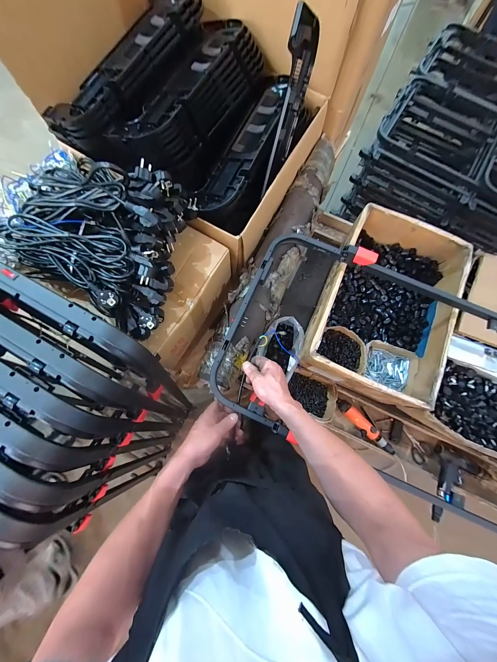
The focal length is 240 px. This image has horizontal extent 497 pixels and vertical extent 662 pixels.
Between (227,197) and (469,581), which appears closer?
(469,581)

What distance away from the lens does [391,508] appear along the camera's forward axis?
1.116 feet

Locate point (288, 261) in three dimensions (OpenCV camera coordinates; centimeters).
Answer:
(11.2, -19.2, 67.4)

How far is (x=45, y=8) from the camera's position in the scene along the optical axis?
0.527m

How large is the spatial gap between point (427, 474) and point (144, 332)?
35.85 inches

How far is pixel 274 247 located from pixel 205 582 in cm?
63.2

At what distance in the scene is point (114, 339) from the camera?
44.4cm

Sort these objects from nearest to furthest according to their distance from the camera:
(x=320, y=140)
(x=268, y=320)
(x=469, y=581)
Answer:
1. (x=469, y=581)
2. (x=268, y=320)
3. (x=320, y=140)

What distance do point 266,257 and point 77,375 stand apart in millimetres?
491

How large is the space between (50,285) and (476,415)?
1245 mm

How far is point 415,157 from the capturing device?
1.174 m

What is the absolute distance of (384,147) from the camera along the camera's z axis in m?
1.194

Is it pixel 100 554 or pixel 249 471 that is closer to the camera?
pixel 100 554

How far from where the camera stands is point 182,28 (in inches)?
23.02

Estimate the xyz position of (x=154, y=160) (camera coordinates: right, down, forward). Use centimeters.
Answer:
(-22.4, -40.5, 57.5)

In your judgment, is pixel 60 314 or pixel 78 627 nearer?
pixel 78 627

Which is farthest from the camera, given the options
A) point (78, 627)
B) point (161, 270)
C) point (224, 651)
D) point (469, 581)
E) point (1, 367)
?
point (161, 270)

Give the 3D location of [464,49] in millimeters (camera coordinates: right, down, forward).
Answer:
(1364, -1779, 1524)

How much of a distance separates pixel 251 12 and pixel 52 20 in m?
0.559

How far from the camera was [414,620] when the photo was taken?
0.661 ft

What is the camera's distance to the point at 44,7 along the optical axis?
524 millimetres

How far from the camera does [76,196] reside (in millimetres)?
511

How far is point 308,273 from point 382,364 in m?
0.395
